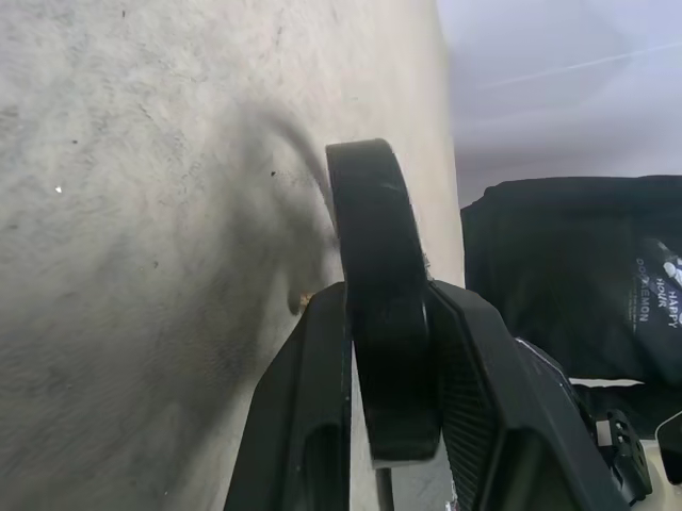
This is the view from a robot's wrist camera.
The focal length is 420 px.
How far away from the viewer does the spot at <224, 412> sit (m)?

0.087 meters

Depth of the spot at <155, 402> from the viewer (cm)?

7.1 centimeters

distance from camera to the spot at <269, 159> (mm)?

118 millimeters

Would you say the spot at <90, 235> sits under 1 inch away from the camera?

nope

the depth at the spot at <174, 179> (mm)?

81 millimeters

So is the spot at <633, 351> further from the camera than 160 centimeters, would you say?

nope

